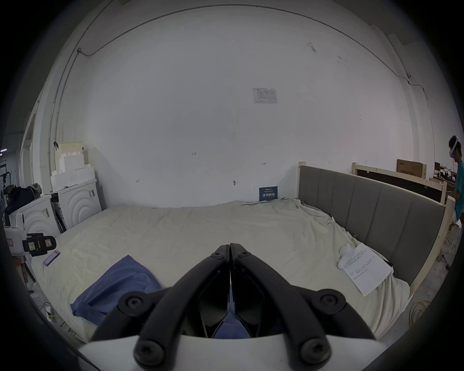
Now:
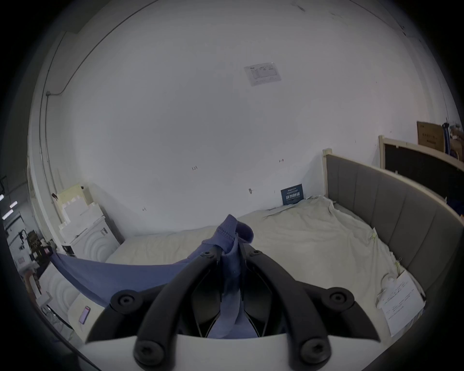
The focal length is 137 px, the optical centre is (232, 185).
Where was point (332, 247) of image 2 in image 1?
[295, 225]
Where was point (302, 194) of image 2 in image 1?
[276, 195]
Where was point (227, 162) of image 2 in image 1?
[221, 155]
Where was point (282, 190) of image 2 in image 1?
[260, 188]
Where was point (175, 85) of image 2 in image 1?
[197, 85]
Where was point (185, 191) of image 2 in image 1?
[180, 171]
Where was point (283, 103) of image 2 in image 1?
[274, 121]
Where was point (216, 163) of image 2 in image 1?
[212, 154]
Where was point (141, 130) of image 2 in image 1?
[158, 112]
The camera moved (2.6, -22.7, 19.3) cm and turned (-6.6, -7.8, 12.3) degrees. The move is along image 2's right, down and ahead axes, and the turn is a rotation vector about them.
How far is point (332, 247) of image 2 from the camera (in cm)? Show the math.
Match in image 1: (295, 225)
Lens distortion: too large to triangulate
Estimated depth ≈ 47.6 cm
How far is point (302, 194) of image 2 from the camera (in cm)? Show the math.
Match in image 1: (276, 195)
Lens distortion: too large to triangulate
Estimated depth ≈ 100.3 cm
